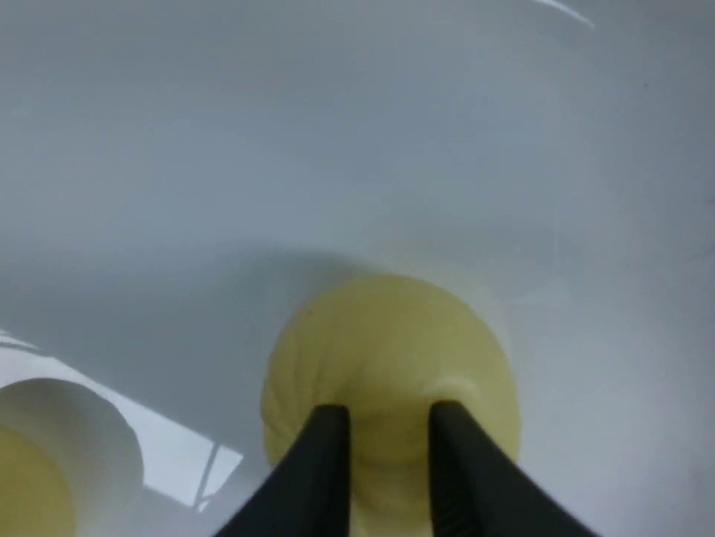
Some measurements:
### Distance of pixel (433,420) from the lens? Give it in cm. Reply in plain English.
The camera is 10.8 centimeters from pixel (433,420).

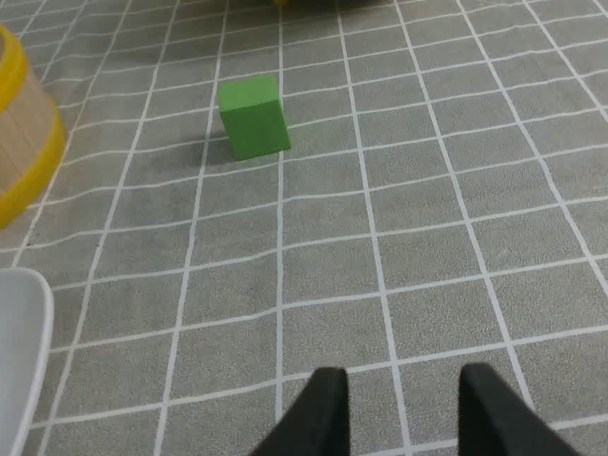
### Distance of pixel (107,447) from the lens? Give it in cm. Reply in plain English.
The camera is 26.1 centimeters from pixel (107,447).

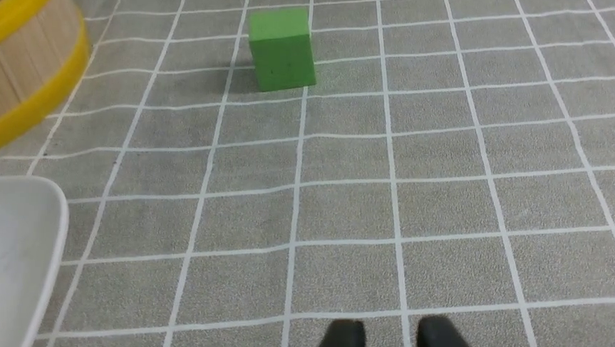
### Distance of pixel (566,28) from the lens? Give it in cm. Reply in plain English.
The camera is 41.4 centimeters from pixel (566,28).

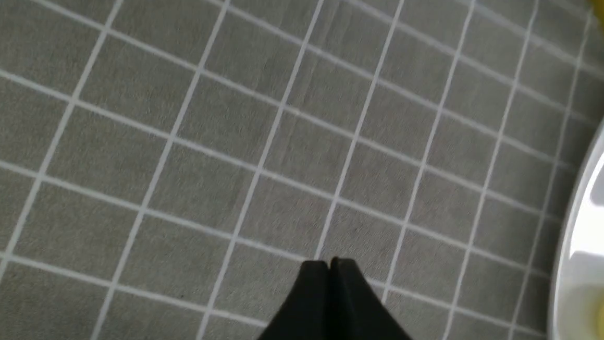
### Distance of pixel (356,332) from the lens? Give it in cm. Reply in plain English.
The camera is 8.1 centimeters from pixel (356,332).

